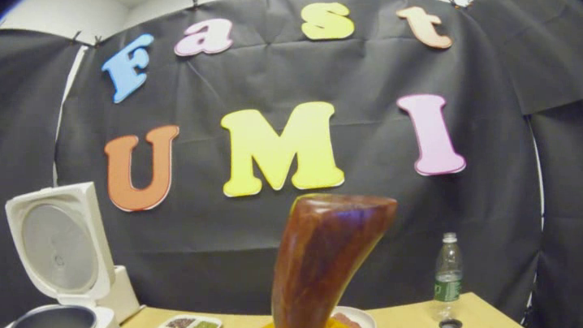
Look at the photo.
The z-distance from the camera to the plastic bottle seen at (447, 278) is 44.2 centimetres.
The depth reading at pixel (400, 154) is 72.6 centimetres.
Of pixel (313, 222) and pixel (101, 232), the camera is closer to pixel (313, 222).
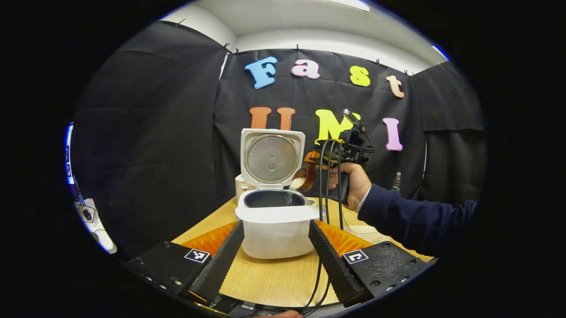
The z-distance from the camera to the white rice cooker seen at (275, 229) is 23.9 centimetres.
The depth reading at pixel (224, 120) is 84.7 centimetres.
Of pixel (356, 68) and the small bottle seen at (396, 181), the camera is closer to the small bottle seen at (396, 181).
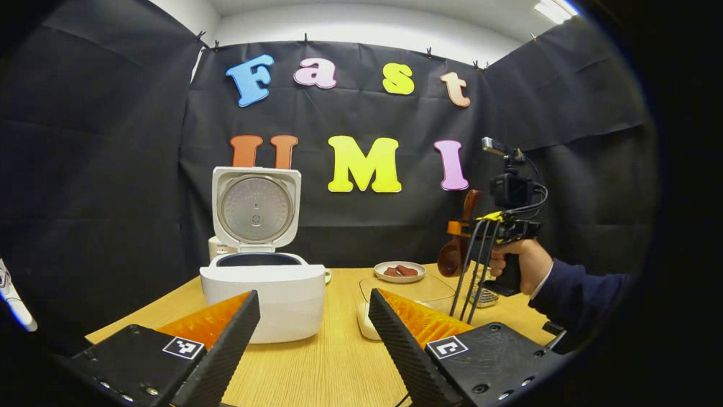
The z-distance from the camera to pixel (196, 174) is 78.0 centimetres.
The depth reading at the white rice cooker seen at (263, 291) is 28.1 centimetres.
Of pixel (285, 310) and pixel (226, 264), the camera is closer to pixel (285, 310).
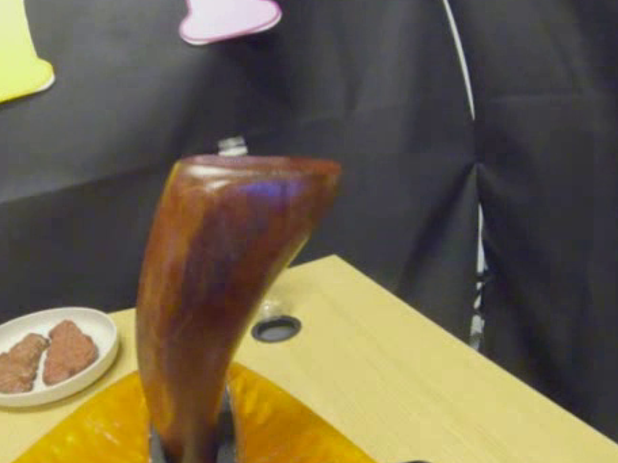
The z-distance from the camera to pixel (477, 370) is 35.6 centimetres.
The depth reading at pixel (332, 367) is 40.3 centimetres.
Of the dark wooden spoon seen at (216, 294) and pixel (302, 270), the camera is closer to the dark wooden spoon seen at (216, 294).
